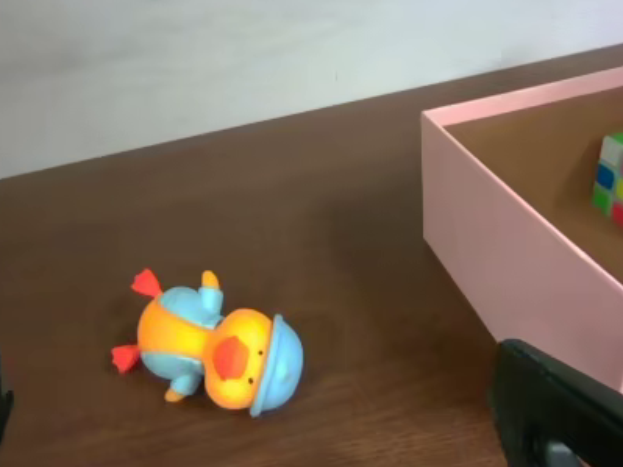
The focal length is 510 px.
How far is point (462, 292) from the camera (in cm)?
32.4
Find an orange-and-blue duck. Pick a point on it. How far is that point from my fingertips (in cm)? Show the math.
Where the fingertips would meet: pixel (249, 369), depth ~ 9.5 cm
Orange-and-blue duck: pixel (236, 352), depth ~ 26.8 cm
Forward = object depth - fingertip depth = 26.8 - 9.5 = 17.3 cm
Right of the fingertips ~ -0.8 cm
Down from the fingertips ~ 5.2 cm
Distance = sqrt(forward**2 + right**2 + down**2) = sqrt(17.3**2 + (-0.8)**2 + 5.2**2) = 18.1 cm
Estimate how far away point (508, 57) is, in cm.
61.9
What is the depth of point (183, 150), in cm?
59.6
